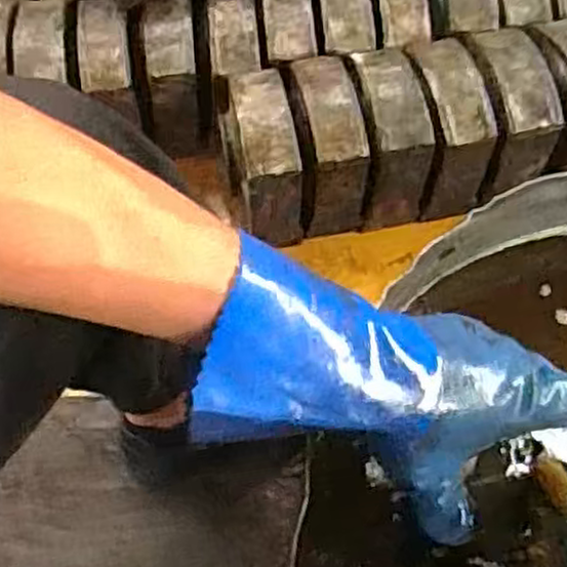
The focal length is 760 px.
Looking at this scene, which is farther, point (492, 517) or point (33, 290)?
point (492, 517)

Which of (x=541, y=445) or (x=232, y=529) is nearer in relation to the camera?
(x=541, y=445)

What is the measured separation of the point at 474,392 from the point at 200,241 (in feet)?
0.518

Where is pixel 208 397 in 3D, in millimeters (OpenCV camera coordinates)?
(-35, 53, 351)

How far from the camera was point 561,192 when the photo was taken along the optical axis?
0.574 metres

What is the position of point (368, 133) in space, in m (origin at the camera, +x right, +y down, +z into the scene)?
(0.097, -0.171, 0.889)

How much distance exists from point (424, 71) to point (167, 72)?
31.4cm

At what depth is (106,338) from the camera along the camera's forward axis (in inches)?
16.54

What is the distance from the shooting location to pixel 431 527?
420 mm

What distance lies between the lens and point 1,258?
12.82 inches

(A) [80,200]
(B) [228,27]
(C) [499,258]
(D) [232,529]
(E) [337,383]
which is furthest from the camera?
(B) [228,27]

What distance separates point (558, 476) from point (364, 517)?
5.67 inches

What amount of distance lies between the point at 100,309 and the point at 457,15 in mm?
780

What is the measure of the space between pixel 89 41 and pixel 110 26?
3.3cm

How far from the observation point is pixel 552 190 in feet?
1.859

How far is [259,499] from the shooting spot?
81.0 cm

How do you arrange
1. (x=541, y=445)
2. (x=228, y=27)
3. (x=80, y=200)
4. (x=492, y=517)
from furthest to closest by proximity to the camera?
(x=228, y=27), (x=492, y=517), (x=541, y=445), (x=80, y=200)

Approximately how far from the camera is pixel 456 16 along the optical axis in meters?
0.985

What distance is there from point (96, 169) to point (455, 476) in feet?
0.794

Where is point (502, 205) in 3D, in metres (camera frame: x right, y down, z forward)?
(0.157, -0.055, 0.558)

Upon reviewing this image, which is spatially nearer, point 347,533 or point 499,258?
point 347,533

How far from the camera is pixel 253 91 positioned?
0.906 metres

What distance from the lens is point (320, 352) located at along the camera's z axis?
358mm
